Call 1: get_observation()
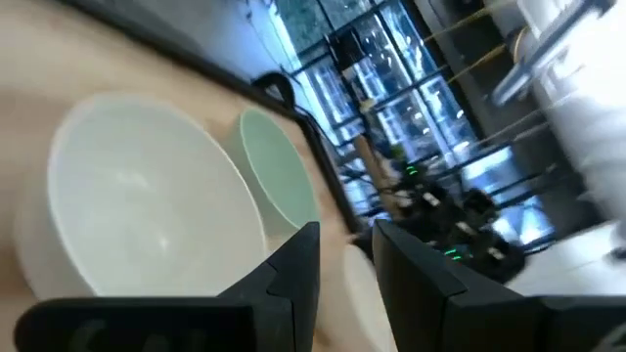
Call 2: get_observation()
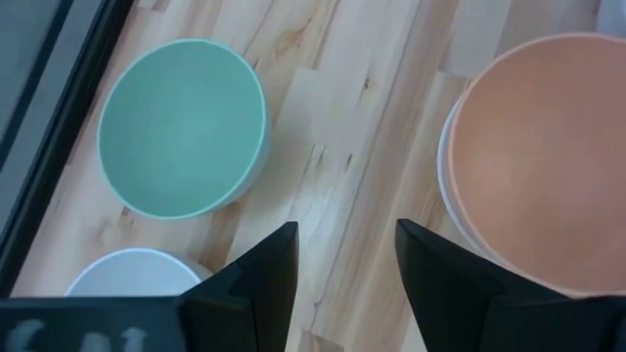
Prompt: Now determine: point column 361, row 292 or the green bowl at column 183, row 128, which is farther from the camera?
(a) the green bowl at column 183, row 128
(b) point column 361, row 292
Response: a

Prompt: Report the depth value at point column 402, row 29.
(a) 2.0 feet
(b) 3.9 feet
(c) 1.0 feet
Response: c

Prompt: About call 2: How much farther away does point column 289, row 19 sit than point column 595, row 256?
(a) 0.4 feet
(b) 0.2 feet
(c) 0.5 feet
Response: a

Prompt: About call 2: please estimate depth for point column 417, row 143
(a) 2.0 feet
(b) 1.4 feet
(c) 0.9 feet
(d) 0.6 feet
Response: c

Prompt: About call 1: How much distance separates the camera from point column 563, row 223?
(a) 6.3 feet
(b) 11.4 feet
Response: b

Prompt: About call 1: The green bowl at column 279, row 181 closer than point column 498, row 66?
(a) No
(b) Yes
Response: b

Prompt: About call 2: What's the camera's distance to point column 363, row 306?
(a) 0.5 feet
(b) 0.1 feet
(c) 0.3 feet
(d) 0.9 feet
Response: d

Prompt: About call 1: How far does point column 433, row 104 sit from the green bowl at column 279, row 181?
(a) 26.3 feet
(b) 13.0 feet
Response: b

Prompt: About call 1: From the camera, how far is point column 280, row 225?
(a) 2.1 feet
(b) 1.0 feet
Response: b

